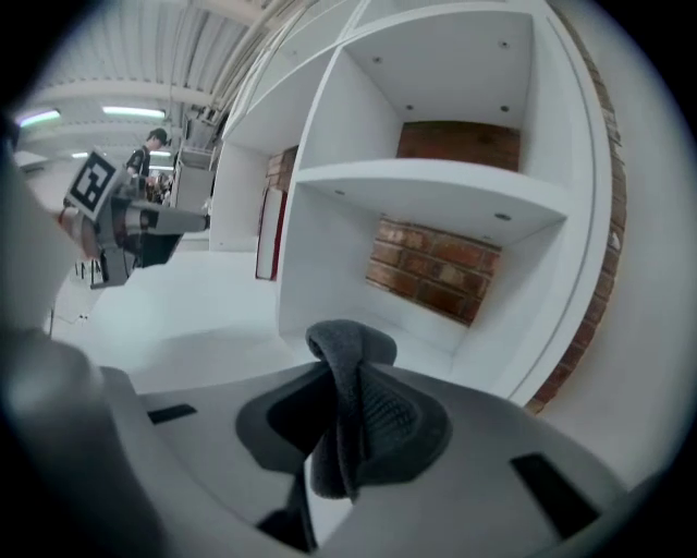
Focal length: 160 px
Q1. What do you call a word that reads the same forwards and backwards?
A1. It's called a palindrome, like "level".

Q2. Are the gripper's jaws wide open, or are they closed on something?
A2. They're closed, pinching something between them.

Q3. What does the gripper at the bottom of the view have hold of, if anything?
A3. It has hold of a dark grey piece of soft, folded fabric.

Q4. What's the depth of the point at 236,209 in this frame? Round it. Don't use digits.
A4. Sixty-seven centimetres.

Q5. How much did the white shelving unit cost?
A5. I can't tell what the shelving unit cost from a photo.

